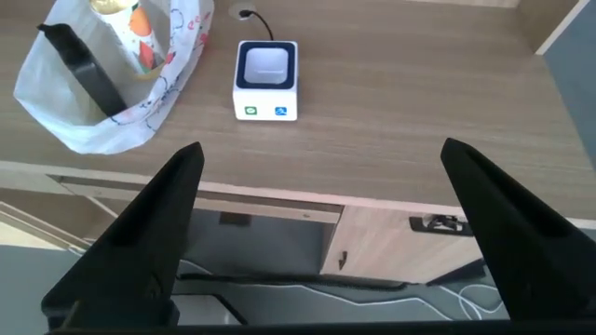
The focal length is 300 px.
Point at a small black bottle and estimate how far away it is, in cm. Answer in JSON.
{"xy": [81, 63], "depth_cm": 40.3}
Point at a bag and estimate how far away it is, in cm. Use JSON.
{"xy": [50, 94], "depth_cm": 38.4}
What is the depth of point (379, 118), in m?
0.490
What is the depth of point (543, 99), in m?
0.526
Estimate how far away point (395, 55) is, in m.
0.569
